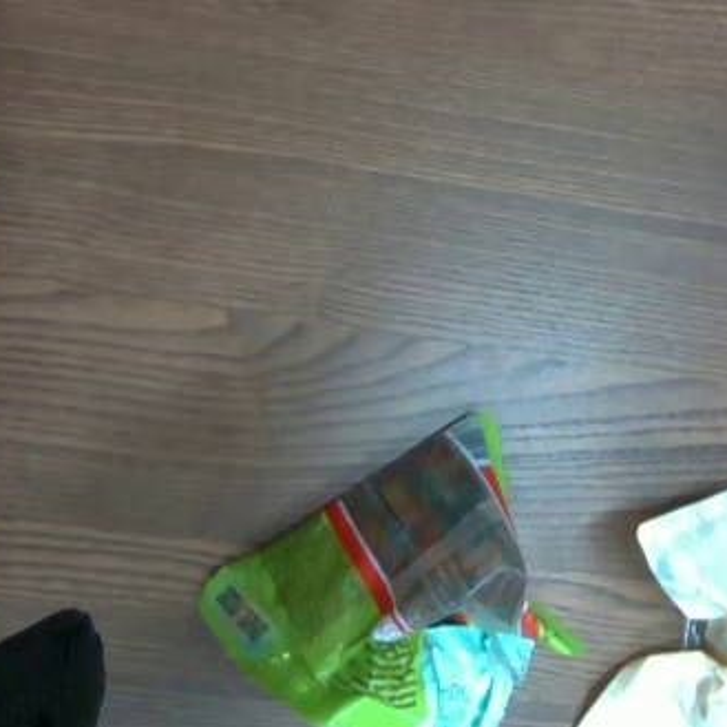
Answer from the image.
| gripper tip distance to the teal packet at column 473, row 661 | 26.3 centimeters. |
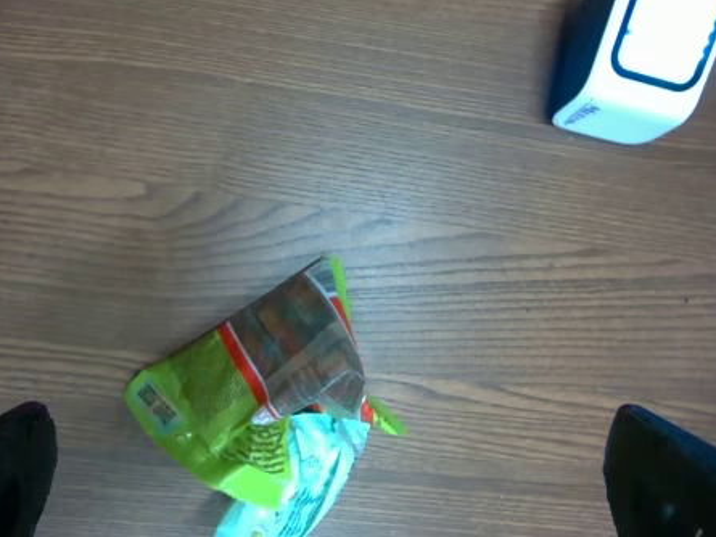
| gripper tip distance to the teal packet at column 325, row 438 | 26.2 centimeters. |
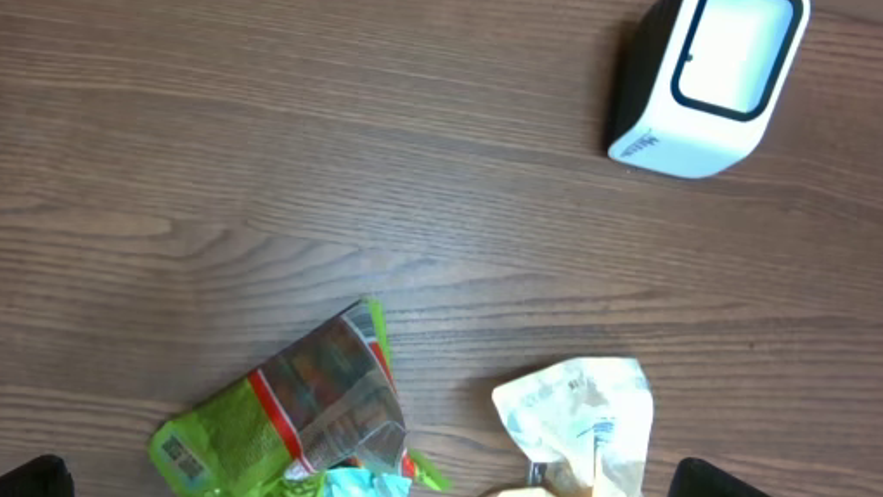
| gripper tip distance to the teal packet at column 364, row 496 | 26.3 centimeters. |
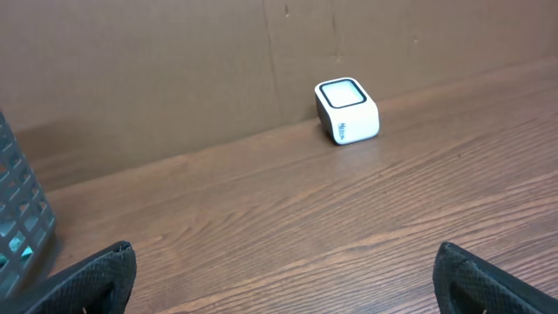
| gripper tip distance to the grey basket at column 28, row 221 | 37.5 centimeters. |
